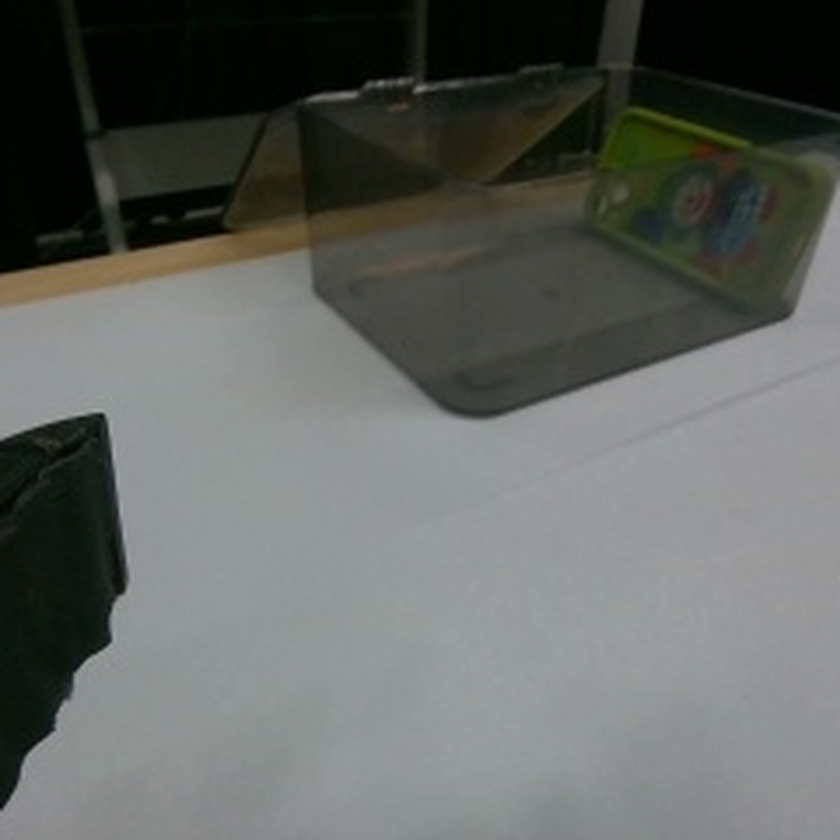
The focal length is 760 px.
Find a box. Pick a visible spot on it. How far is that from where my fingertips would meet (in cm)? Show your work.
Where the fingertips would meet: pixel (488, 471), depth ≈ 11.4 cm
Box: pixel (565, 215), depth ≈ 28.8 cm
Ahead = object depth - fingertip depth = 28.8 - 11.4 = 17.4 cm
Right of the fingertips ≈ 4.4 cm
Down from the fingertips ≈ -8.5 cm
Total distance = √(ahead² + right² + down²) = √(17.4² + 4.4² + (-8.5)²) = 19.9 cm
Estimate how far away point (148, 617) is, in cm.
23.2
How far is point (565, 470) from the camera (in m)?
0.295
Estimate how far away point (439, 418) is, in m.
0.322
